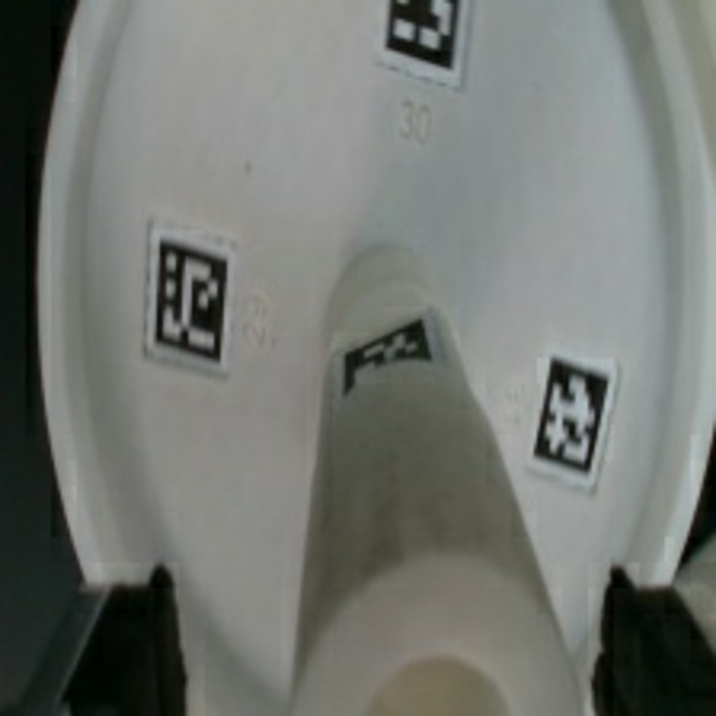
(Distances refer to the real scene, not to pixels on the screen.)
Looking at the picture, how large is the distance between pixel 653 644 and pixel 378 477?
0.137 feet

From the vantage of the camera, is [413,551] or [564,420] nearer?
[413,551]

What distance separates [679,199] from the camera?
155mm

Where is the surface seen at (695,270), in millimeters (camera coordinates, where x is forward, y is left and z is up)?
(157, -103, 14)

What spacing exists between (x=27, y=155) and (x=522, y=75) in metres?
0.148

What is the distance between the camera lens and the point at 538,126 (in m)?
0.152

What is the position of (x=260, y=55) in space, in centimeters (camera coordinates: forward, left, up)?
(14.6, 3.0, 4.8)

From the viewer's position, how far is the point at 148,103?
14.8 centimetres

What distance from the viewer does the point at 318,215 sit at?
0.510 feet

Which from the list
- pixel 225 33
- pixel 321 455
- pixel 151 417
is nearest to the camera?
pixel 321 455

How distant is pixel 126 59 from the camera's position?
14.5cm

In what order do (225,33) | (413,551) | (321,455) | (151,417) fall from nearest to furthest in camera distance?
(413,551) < (321,455) < (225,33) < (151,417)

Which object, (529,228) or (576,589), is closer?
(529,228)

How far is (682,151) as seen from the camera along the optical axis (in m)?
0.151

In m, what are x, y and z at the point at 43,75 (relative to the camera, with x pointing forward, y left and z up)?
(0.147, 0.093, 0.045)

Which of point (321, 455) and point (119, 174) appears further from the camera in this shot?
point (119, 174)

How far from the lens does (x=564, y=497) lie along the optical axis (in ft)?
0.573

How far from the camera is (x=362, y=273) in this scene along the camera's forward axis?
0.155m

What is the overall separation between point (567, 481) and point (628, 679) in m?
0.100

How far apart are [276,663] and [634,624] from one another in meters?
0.136

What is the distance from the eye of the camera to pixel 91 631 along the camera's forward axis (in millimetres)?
74

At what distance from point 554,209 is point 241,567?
12.4 cm

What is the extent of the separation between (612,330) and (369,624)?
0.415 ft
